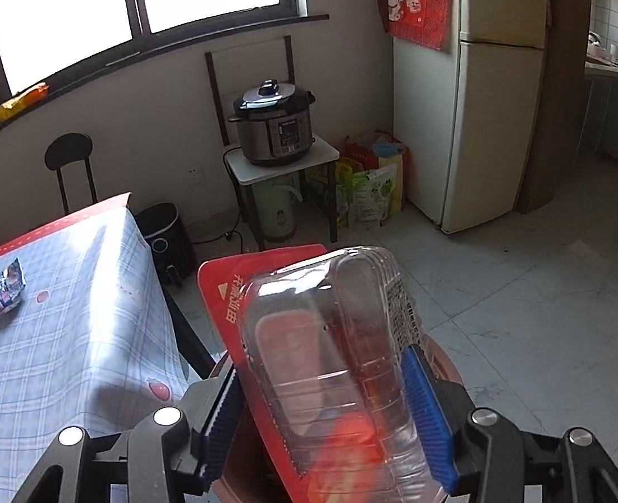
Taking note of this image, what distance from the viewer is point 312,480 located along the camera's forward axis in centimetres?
11.5

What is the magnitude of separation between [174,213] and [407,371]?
57.00 inches

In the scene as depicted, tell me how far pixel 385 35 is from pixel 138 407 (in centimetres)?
167.9

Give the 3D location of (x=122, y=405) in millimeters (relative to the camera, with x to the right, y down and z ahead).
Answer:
(-171, 137, 258)

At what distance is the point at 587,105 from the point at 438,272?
152.7 centimetres

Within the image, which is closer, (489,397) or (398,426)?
(398,426)

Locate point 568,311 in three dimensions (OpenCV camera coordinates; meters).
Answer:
(1.030, 0.233, 1.074)

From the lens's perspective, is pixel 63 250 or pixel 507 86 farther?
pixel 507 86

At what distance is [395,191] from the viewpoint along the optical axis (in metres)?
1.54

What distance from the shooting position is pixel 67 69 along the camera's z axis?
1028 mm

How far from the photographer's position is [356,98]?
154.1cm

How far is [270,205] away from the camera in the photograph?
1429mm

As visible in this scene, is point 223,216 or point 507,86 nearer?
point 507,86

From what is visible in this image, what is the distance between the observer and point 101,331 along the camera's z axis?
1.010 ft

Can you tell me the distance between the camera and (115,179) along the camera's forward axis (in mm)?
1324

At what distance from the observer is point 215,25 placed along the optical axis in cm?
122.5

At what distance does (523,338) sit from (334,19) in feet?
4.93
